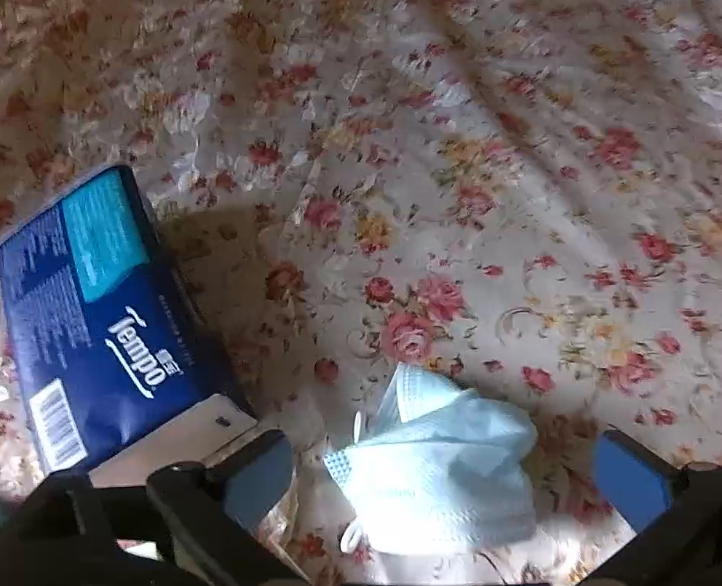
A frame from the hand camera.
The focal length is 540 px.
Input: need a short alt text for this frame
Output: Face mask and Tempo pack on floral fabric
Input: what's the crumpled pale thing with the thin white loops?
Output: It's a disposable face mask.
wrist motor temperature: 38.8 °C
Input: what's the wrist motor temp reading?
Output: 38.8 °C
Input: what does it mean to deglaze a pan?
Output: Loosening browned bits with liquid
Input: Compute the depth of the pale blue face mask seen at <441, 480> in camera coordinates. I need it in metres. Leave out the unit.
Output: 0.183
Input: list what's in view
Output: A pale blue face mask, a dark blue Tempo pack, a floral cloth and the gripper's fingers.
